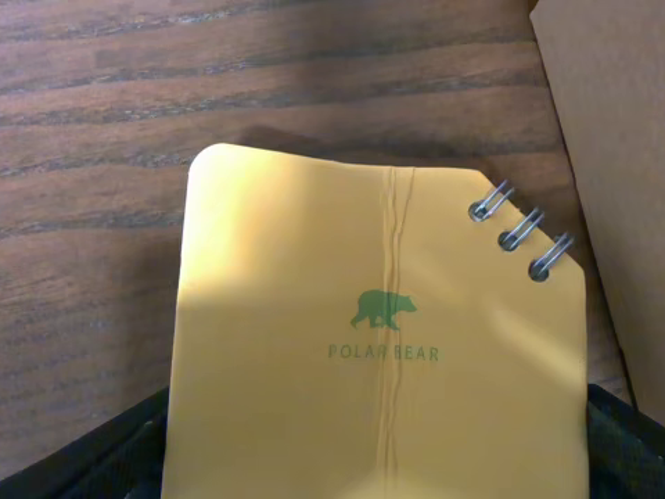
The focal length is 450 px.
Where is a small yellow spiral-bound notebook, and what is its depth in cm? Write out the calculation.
Position in the image: (380, 380)
Edge pixels: (176, 321), (585, 321)
Apparent size = 585 - 176 = 409 px
Actual size ≈ 7.5 cm
Depth = focal length · actual size / apparent size = 450 · 7.5 / 409 = 8.3 cm
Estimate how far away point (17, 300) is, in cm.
10.2
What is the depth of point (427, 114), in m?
0.112
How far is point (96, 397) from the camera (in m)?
0.101
